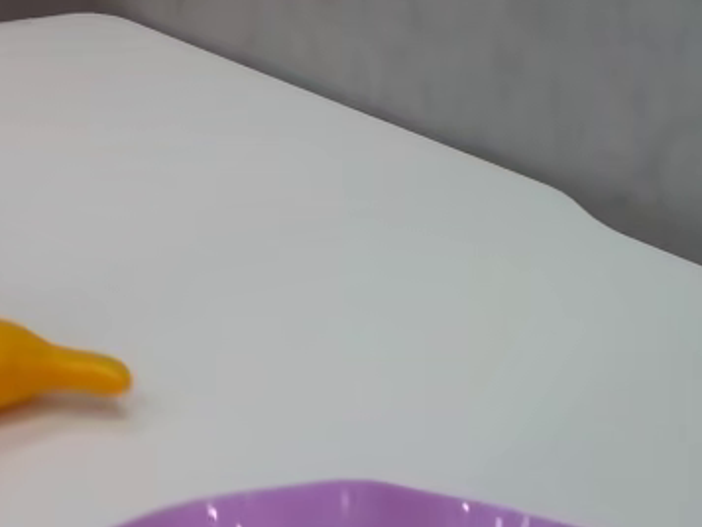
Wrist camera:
How far into the scene is the spot at pixel (476, 134), counting from the camera in mm?
702 mm
How much deeper does the spot at pixel (516, 164) sit in the image than the spot at pixel (101, 510) in mm?
325 mm
hey which is further back, the spot at pixel (565, 124) or the spot at pixel (2, 219)
the spot at pixel (565, 124)
what is distance of the spot at pixel (71, 378) to the camera
Report lengths in mm.
406 mm
